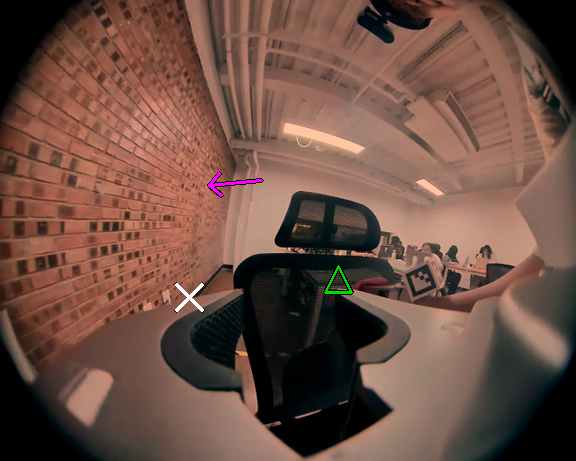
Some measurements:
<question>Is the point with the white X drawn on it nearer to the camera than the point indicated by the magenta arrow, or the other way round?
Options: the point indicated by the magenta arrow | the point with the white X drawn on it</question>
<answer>the point with the white X drawn on it</answer>
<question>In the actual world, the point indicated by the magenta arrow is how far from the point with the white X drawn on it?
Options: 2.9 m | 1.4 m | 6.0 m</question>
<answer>1.4 m</answer>
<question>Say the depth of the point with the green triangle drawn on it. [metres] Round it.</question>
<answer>0.4 m</answer>
